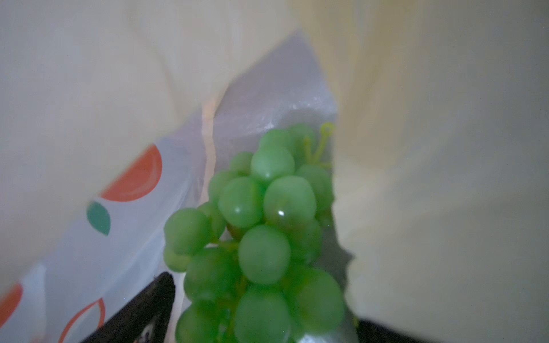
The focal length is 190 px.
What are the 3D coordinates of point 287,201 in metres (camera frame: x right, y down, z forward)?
(0.010, 0.012, 0.081)

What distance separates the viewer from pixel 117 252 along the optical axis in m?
0.19

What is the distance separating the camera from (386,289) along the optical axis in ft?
0.29

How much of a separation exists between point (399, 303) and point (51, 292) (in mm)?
366

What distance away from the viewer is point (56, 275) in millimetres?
237

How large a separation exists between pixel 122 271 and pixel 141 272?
29mm

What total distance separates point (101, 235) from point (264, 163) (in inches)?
8.59

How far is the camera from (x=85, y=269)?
0.21 m

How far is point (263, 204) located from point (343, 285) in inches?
2.33

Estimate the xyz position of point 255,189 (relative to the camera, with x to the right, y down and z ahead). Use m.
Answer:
(-0.004, 0.008, 0.089)

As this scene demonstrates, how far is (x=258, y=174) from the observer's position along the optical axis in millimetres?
91

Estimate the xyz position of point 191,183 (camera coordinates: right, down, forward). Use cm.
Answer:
(-5.7, 0.9, 15.4)

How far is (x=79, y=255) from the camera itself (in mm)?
220

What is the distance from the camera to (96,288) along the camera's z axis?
19.6 cm

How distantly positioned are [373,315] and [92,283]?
0.26m

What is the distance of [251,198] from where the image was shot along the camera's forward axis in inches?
3.41

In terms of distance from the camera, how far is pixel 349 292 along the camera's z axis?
3.62 inches
